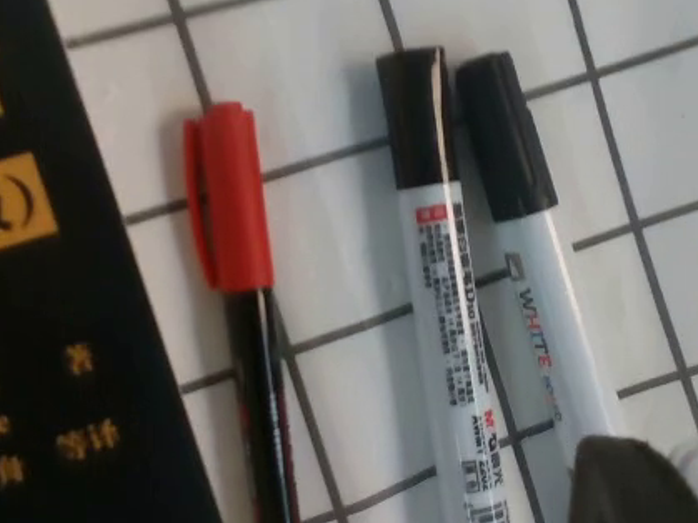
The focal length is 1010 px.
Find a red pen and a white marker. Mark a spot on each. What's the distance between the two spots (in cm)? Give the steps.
Red pen: at (220, 142), depth ~ 22.1 cm
White marker: at (462, 403), depth ~ 23.6 cm
Gap across the image ~ 8.0 cm
Depth gap = 23.6 - 22.1 = 1.5 cm
Straight-line distance = sqrt(gap across the image**2 + depth gap**2) = sqrt(8.0**2 + 1.5**2) = 8.1 cm
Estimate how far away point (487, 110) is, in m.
0.240
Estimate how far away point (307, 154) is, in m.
0.237
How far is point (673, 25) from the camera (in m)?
0.266
